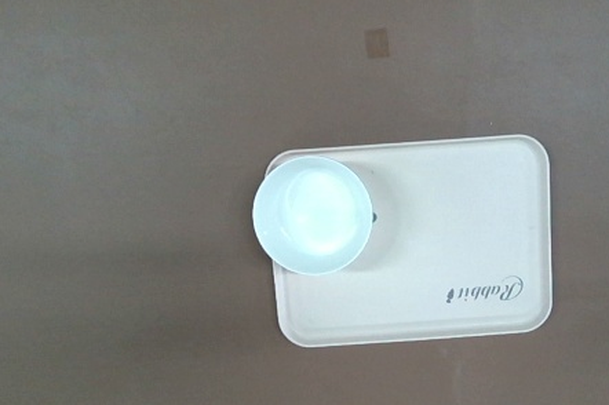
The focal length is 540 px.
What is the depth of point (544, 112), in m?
0.575
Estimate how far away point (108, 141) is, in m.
0.577
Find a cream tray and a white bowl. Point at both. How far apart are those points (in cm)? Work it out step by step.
Cream tray: at (474, 236), depth: about 59.2 cm
White bowl: at (314, 215), depth: about 57.1 cm
Gap across the image: about 17.6 cm
Depth gap = 59.2 - 57.1 = 2.1 cm
Total distance = sqrt(gap across the image^2 + depth gap^2) = sqrt(17.6^2 + 2.1^2) = 17.7 cm
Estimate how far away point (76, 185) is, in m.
0.583
